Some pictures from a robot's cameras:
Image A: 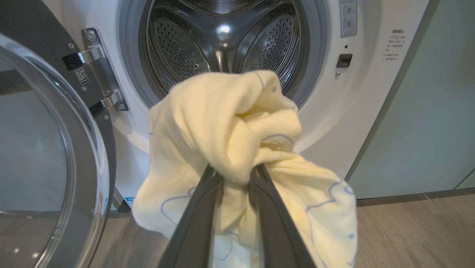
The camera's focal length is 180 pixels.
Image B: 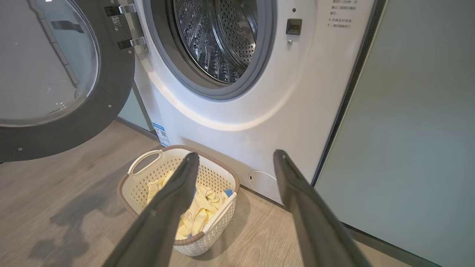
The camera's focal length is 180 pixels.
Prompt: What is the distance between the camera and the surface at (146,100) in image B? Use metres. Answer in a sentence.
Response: It's roughly 0.629 m from the lens.

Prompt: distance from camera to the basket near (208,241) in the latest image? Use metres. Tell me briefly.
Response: Estimated at 0.405 m.

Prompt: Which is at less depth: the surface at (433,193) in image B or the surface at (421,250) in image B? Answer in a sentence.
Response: The surface at (433,193) in image B is the nearer one.

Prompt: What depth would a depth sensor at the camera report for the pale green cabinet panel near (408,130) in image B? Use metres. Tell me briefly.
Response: 0.255 m from the camera.

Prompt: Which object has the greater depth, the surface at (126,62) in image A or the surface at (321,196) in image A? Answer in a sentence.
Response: The surface at (126,62) in image A is deeper.

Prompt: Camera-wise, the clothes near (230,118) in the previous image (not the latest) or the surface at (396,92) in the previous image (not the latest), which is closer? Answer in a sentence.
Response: It's the clothes near (230,118) in the previous image (not the latest).

